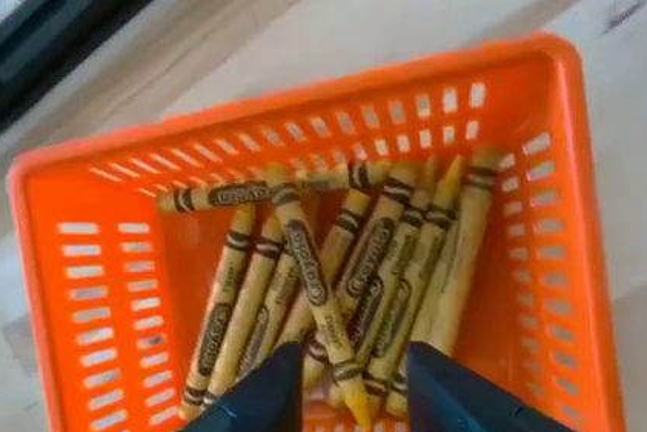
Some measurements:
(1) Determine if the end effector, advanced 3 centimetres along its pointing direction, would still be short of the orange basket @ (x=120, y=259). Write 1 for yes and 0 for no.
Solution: 1
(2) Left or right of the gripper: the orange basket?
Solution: Left.
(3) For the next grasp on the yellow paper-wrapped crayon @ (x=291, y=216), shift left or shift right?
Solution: Left.
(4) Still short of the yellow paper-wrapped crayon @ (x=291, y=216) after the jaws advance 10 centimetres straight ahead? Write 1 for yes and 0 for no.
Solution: 0
